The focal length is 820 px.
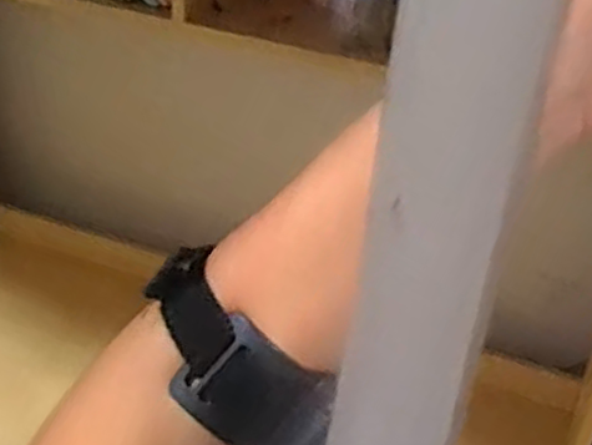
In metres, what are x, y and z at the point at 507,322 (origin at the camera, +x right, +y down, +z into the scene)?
(0.354, 0.167, 1.345)

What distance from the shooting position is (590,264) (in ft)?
4.070

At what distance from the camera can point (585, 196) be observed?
1219 mm

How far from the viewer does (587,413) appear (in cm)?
98.9

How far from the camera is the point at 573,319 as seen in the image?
127.3 centimetres

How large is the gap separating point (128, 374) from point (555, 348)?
1.145 meters

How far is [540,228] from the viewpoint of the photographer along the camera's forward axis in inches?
49.32

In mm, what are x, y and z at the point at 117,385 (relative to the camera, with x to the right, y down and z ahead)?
(-60, 55, 276)

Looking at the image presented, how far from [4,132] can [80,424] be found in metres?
1.296

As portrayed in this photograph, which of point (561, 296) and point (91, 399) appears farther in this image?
point (561, 296)

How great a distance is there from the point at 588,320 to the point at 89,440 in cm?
112.2

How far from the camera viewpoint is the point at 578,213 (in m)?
1.228

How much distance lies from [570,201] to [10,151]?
964 millimetres

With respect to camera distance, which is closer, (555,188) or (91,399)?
(91,399)

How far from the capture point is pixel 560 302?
1275 millimetres

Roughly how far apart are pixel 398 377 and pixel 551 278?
1215 millimetres

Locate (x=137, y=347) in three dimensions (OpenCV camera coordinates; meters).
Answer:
(-0.053, 0.042, 0.276)

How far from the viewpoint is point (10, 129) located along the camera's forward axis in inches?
58.35

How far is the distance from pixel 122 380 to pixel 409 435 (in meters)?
0.165

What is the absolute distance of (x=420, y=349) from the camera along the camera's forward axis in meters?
0.123
